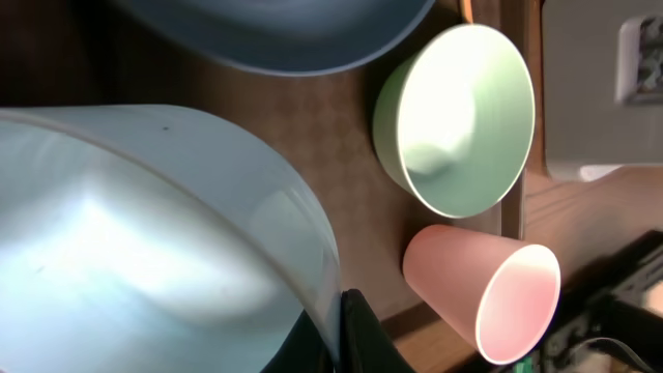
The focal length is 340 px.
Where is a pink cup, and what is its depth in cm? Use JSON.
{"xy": [484, 276], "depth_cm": 19.1}
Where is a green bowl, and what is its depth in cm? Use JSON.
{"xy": [454, 117], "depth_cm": 25.8}
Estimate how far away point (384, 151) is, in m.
0.217
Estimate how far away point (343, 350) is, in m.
0.070
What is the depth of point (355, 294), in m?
0.088
